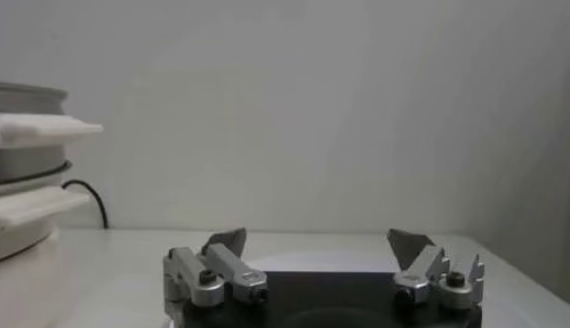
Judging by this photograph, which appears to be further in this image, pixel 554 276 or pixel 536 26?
pixel 554 276

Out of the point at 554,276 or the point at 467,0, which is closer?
the point at 467,0

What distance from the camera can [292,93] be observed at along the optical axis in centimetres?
63.2

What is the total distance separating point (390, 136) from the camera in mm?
646

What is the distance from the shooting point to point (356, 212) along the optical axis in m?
0.666

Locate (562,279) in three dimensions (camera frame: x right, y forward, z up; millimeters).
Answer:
(532, 698, -221)

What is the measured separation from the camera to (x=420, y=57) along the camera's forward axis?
0.625 meters

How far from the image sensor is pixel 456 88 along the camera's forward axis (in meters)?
0.636

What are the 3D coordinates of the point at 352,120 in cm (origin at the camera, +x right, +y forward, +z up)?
(11.7, 64.1, 7.5)

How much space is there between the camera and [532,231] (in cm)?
68.1

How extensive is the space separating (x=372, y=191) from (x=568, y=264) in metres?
0.412

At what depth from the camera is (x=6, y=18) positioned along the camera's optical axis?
0.633m

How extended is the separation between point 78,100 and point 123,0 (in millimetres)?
184

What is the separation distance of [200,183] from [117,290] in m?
0.244

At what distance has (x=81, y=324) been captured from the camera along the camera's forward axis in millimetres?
377

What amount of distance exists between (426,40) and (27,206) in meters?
0.599

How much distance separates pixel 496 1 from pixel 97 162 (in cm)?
73.8

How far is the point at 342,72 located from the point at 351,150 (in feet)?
0.441

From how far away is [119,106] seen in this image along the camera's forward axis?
640mm

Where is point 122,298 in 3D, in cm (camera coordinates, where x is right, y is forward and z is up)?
(-17.9, 42.7, -14.9)

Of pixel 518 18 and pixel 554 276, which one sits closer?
pixel 518 18
